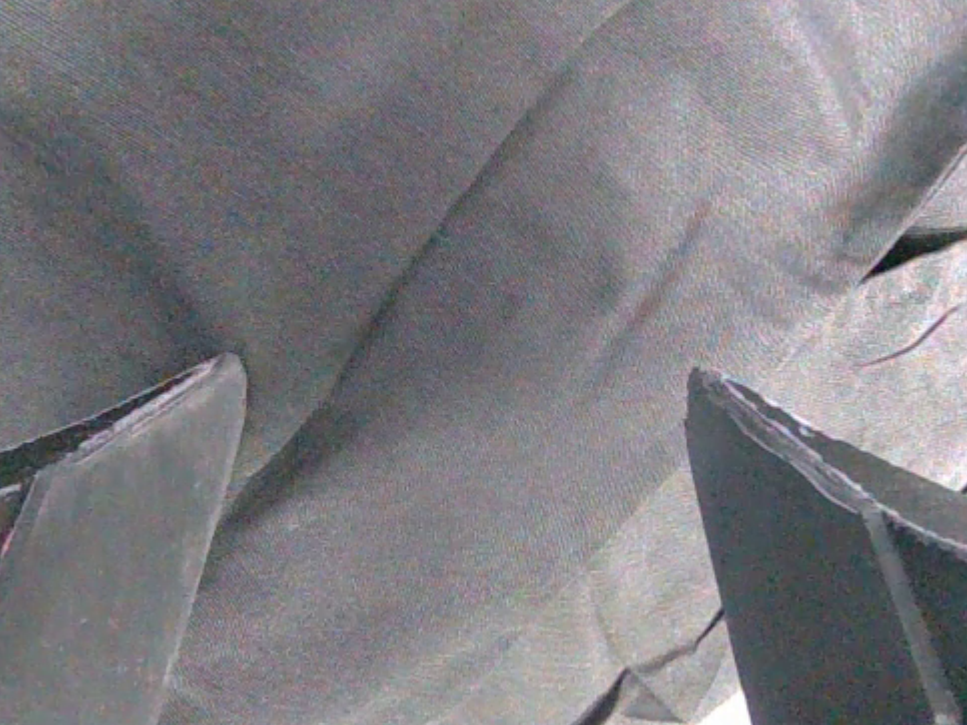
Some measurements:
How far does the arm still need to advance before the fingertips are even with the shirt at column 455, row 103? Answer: 0.040m in the pointing direction.
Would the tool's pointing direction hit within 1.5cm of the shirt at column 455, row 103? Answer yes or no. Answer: No
